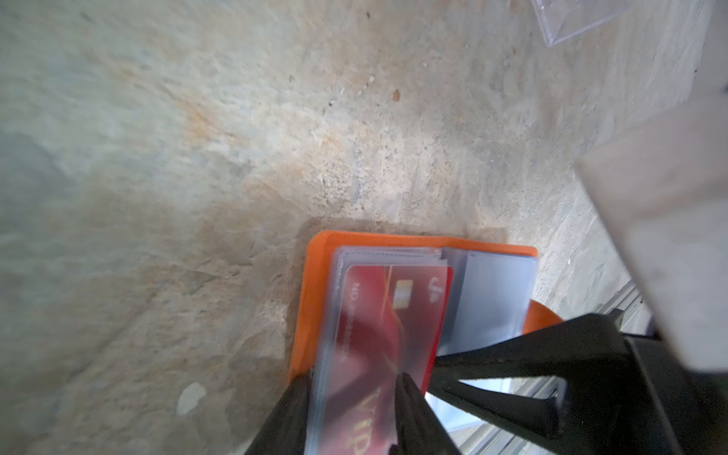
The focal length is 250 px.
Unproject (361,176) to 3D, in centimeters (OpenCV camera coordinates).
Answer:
(0.4, -2.3, 9.5)

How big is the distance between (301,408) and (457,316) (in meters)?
0.09

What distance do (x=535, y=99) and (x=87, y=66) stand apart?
0.20 metres

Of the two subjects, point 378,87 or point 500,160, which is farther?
point 500,160

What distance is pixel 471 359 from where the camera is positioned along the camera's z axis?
0.11m

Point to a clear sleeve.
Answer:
(386, 258)

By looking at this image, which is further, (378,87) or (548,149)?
(548,149)

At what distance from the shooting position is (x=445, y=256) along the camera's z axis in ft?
0.40

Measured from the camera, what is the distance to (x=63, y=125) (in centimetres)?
5.3

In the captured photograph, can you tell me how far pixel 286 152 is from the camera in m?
0.08

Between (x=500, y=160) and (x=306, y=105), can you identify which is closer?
(x=306, y=105)

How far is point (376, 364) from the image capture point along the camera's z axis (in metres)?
0.10

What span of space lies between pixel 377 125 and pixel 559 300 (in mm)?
268

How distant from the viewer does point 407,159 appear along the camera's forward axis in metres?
0.11

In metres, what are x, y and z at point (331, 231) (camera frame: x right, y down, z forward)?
(-0.007, -0.003, 0.090)

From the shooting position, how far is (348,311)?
8.6 centimetres

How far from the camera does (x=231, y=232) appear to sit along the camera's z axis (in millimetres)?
75
